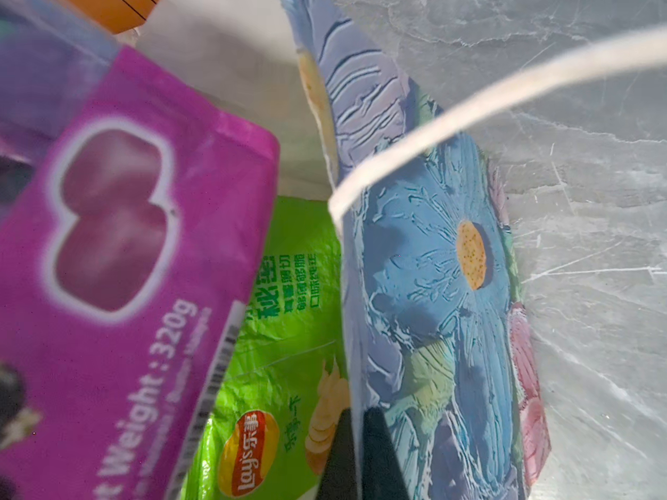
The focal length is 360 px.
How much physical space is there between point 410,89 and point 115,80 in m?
0.105

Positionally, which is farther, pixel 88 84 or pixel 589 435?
pixel 589 435

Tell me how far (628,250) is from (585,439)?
0.498 ft

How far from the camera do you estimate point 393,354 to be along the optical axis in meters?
0.116

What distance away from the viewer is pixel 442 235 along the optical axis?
0.159 meters

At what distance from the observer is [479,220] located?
0.669ft

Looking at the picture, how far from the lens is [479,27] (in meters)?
0.358

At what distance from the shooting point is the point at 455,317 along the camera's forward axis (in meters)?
0.158

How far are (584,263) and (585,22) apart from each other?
0.224 m

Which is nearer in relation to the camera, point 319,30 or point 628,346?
point 319,30

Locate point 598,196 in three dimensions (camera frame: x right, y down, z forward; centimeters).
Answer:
(23.9, -4.6, 30.2)

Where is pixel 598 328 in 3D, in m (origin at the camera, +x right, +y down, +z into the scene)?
(0.226, 0.062, 0.293)

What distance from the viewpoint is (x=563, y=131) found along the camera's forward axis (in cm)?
31.8

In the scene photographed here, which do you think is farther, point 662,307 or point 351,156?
point 662,307

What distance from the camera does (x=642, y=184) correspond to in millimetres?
291

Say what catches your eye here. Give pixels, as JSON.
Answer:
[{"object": "purple grape packet", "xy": [111, 300]}]

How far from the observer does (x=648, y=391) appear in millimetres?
276

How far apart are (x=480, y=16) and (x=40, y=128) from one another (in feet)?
1.373
